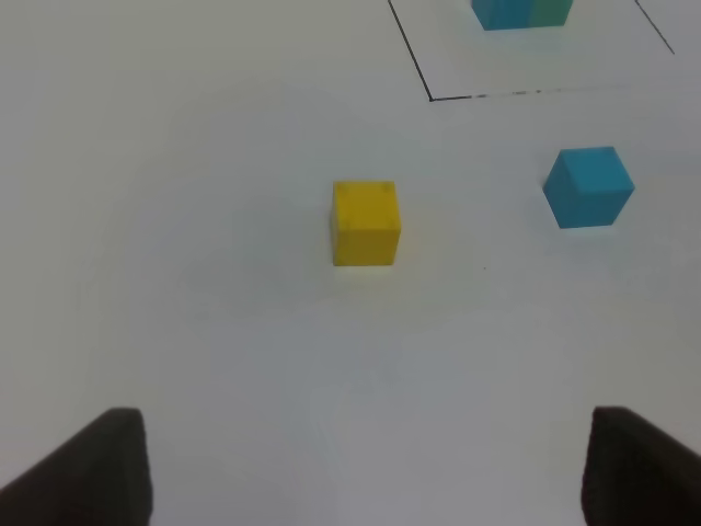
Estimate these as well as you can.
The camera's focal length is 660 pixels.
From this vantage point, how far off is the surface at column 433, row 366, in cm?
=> 40.2
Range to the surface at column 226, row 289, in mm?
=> 424
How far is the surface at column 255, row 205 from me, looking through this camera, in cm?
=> 46.8
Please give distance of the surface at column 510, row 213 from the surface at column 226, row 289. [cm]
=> 21.0
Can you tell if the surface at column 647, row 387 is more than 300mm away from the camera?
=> Yes
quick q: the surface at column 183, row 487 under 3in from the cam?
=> No
